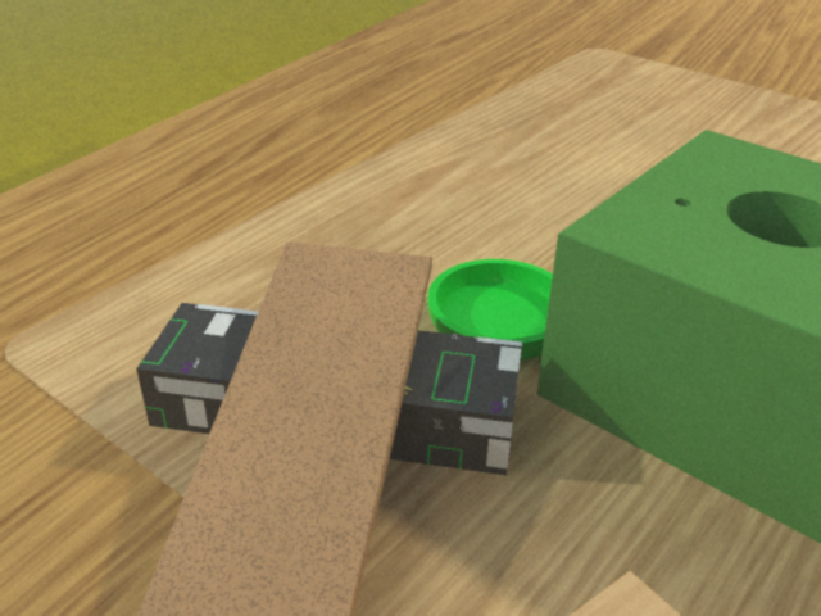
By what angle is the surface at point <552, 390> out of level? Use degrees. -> 90 deg
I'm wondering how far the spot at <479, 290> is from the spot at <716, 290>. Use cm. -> 14.3 centimetres
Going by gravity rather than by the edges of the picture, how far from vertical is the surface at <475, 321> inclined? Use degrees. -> 90 deg
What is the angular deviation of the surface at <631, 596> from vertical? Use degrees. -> 90 deg
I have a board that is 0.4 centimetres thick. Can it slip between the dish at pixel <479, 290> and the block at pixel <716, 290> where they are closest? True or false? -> true
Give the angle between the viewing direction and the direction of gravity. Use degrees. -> 54 deg
